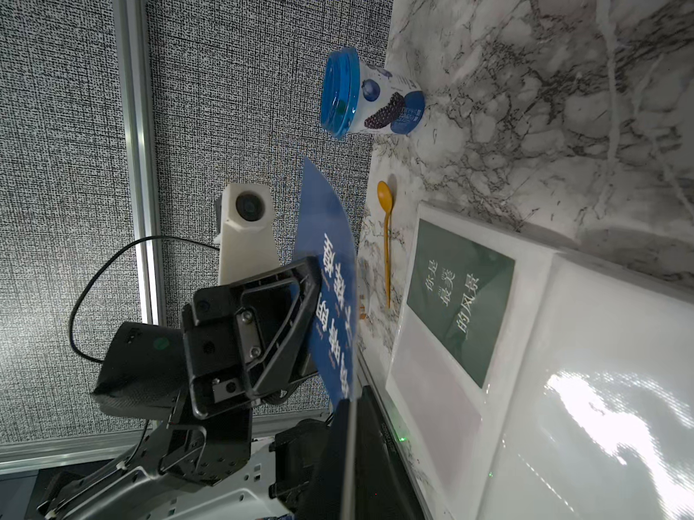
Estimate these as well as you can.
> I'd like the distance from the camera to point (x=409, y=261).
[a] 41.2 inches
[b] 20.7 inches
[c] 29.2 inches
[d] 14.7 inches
[d] 14.7 inches
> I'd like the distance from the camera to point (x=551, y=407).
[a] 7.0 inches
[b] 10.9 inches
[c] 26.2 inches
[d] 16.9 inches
[a] 7.0 inches
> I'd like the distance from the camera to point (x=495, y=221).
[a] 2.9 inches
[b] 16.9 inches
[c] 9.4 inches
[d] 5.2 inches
[c] 9.4 inches
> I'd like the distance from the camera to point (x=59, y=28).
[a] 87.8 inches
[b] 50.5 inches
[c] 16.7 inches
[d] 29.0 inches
[c] 16.7 inches
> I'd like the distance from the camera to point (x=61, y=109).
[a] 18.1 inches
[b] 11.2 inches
[a] 18.1 inches
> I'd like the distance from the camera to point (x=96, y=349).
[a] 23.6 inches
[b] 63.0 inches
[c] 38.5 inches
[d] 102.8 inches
[a] 23.6 inches
